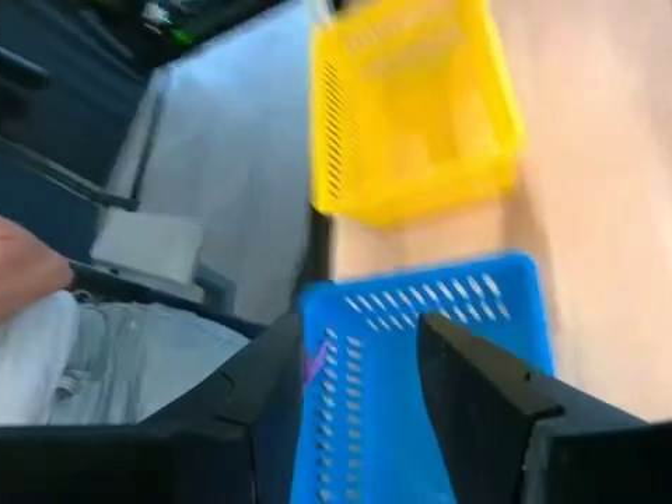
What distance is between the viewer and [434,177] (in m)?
0.233

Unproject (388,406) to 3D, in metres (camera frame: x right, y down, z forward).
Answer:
(0.029, 0.085, 0.251)

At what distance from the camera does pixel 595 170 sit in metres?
0.250

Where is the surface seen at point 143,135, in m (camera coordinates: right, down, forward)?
(-0.963, -0.584, 2.232)

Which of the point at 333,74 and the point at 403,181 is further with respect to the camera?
the point at 333,74

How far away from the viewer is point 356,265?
0.987 feet

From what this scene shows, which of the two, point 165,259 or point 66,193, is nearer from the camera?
point 165,259

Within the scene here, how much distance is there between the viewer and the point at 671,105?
0.244 m

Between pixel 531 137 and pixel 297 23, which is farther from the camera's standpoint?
pixel 297 23

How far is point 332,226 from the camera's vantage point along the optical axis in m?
0.322

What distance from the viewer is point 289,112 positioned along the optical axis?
173.3 cm

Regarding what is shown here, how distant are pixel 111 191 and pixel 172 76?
2.260 ft

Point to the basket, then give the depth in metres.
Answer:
(394, 378), 0.255 metres

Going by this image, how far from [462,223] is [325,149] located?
9.5 cm

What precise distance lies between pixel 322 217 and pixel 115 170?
7.085ft

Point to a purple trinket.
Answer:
[314, 366]

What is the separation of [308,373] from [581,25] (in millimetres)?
272

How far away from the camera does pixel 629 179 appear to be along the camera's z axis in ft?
0.786

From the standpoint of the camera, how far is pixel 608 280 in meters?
0.226
